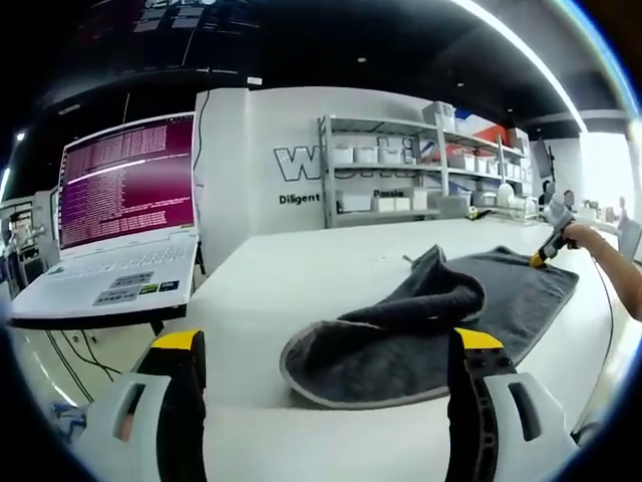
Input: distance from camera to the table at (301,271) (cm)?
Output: 51.8 centimeters
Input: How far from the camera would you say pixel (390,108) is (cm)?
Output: 272.2 centimeters
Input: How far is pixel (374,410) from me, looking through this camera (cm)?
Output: 13.9 centimeters
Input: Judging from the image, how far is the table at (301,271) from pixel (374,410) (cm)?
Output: 39.9 centimeters
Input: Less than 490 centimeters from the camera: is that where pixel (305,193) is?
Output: yes
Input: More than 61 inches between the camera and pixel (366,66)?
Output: yes
